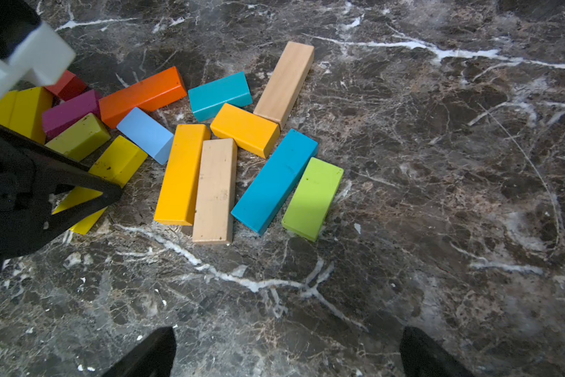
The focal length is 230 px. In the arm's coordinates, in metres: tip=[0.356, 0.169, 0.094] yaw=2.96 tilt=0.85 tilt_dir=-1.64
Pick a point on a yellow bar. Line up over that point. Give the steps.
Yellow bar: at (177, 198)
Going straight down, the gripper lands at: (299, 323)
Error right in the picture ≈ -0.103 m
Error up in the picture ≈ 0.091 m
Picture right, in the arm's axes = (cos(yaw), sin(yaw)) = (cos(2.96), sin(2.96)) = (-0.984, 0.181)
Picture up, in the arm's axes = (-sin(yaw), cos(yaw)) = (-0.181, -0.984)
Move = error right × picture right + error up × picture up = -0.103 × (-0.984, 0.181) + 0.091 × (-0.181, -0.984) = (0.085, -0.108) m
Goal = tip + move = (0.356, 0.169) + (0.085, -0.108) = (0.441, 0.061) m
Distance to move = √(0.085² + (-0.108)²) = 0.137 m
Lined up already (within 0.02 m)? 0.137 ≥ 0.02, so no
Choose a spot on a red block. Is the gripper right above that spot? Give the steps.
Red block: at (69, 86)
Going straight down, the gripper lands at: (299, 323)
Error right in the picture ≈ -0.259 m
Error up in the picture ≈ 0.226 m
Picture right, in the arm's axes = (cos(yaw), sin(yaw)) = (cos(2.96), sin(2.96)) = (-0.984, 0.181)
Picture up, in the arm's axes = (-sin(yaw), cos(yaw)) = (-0.181, -0.984)
Move = error right × picture right + error up × picture up = -0.259 × (-0.984, 0.181) + 0.226 × (-0.181, -0.984) = (0.214, -0.269) m
Goal = tip + move = (0.356, 0.169) + (0.214, -0.269) = (0.570, -0.100) m
Distance to move = √(0.214² + (-0.269)²) = 0.344 m
Lined up (within 0.02 m)? 0.344 ≥ 0.02, so no
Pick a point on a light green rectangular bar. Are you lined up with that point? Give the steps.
Light green rectangular bar: at (307, 209)
Going straight down, the gripper lands at: (299, 323)
Error right in the picture ≈ 0.009 m
Error up in the picture ≈ 0.078 m
Picture right, in the arm's axes = (cos(yaw), sin(yaw)) = (cos(2.96), sin(2.96)) = (-0.984, 0.181)
Picture up, in the arm's axes = (-sin(yaw), cos(yaw)) = (-0.181, -0.984)
Move = error right × picture right + error up × picture up = 0.009 × (-0.984, 0.181) + 0.078 × (-0.181, -0.984) = (-0.023, -0.075) m
Goal = tip + move = (0.356, 0.169) + (-0.023, -0.075) = (0.333, 0.094) m
Distance to move = √((-0.023)² + (-0.075)²) = 0.078 m
Lined up (within 0.02 m)? 0.078 ≥ 0.02, so no
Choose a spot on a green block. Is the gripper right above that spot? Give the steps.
Green block: at (85, 135)
Going straight down, the gripper lands at: (299, 323)
Error right in the picture ≈ -0.216 m
Error up in the picture ≈ 0.160 m
Picture right, in the arm's axes = (cos(yaw), sin(yaw)) = (cos(2.96), sin(2.96)) = (-0.984, 0.181)
Picture up, in the arm's axes = (-sin(yaw), cos(yaw)) = (-0.181, -0.984)
Move = error right × picture right + error up × picture up = -0.216 × (-0.984, 0.181) + 0.160 × (-0.181, -0.984) = (0.184, -0.197) m
Goal = tip + move = (0.356, 0.169) + (0.184, -0.197) = (0.540, -0.028) m
Distance to move = √(0.184² + (-0.197)²) = 0.270 m
Lined up (within 0.02 m)? 0.270 ≥ 0.02, so no
